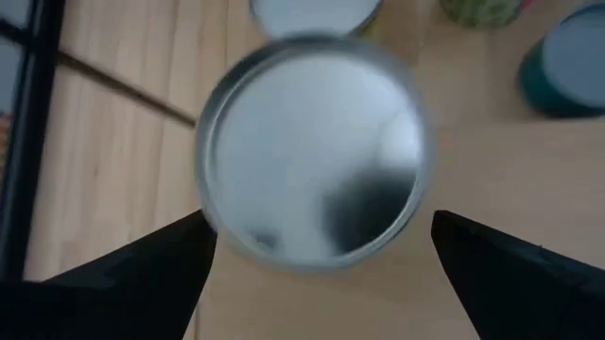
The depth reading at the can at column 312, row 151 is 7.8 cm.
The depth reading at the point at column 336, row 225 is 7.5 cm.
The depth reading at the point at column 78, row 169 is 26.6 cm.
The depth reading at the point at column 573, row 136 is 15.1 cm.
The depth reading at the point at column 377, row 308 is 16.2 cm.
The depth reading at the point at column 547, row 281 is 6.5 cm.
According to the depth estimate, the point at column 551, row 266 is 6.7 cm from the camera.
